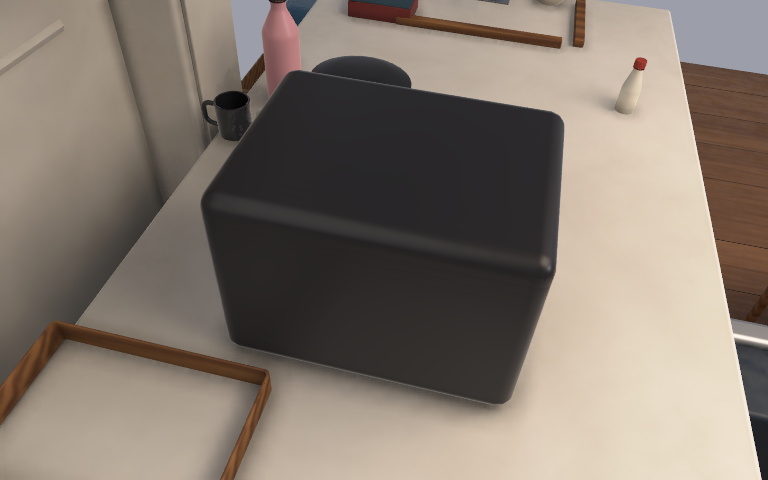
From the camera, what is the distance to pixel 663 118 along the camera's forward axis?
4.856 feet

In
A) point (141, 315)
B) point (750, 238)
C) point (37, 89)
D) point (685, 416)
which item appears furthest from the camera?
point (750, 238)

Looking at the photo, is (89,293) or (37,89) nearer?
(37,89)

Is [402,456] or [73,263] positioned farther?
[73,263]

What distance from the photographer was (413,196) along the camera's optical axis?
0.77m

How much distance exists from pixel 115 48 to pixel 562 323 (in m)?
1.07

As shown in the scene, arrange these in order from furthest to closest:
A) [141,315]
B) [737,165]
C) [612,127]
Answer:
1. [737,165]
2. [612,127]
3. [141,315]

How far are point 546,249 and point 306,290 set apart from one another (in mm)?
310

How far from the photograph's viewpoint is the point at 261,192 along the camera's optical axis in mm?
763

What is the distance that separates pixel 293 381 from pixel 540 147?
0.49m

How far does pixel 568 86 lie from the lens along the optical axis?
5.135 ft

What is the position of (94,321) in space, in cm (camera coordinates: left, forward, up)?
(46.0, 99.6, -13.0)

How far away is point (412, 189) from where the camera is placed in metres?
0.78

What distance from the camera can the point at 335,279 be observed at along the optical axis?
31.08 inches

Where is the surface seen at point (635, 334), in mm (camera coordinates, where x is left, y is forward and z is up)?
(-410, 1023, -154)

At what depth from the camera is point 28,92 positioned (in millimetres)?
1116

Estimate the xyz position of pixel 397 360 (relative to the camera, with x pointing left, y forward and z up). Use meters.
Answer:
(-0.019, 0.879, -0.169)

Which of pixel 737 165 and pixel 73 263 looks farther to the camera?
pixel 737 165

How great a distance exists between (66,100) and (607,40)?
1.38 m

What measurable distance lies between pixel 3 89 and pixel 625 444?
44.76 inches

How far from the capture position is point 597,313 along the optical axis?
3.447ft

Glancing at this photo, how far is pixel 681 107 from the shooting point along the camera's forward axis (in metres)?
1.52

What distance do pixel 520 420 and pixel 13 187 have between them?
958mm
